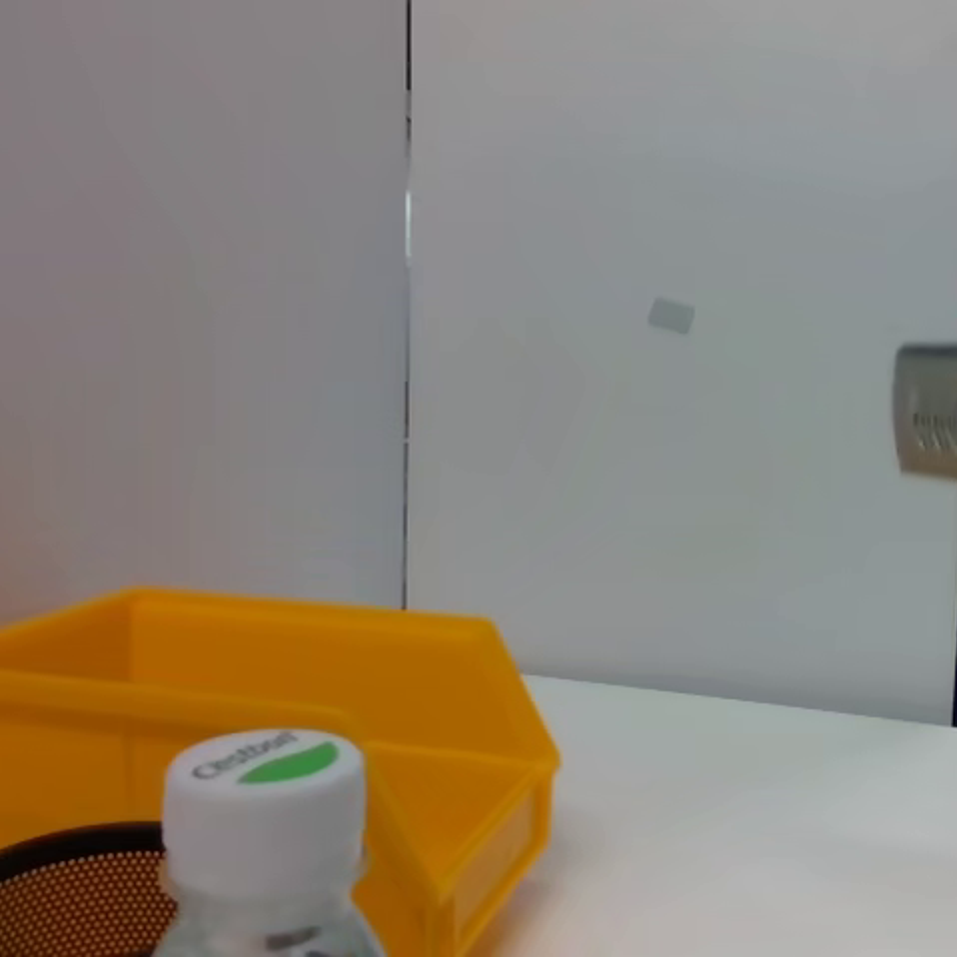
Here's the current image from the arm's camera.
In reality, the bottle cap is 31 millimeters wide.
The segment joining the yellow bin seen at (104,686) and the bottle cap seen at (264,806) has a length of 274 millimeters.
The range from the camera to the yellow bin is 434 millimeters.
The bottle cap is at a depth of 191 millimeters.
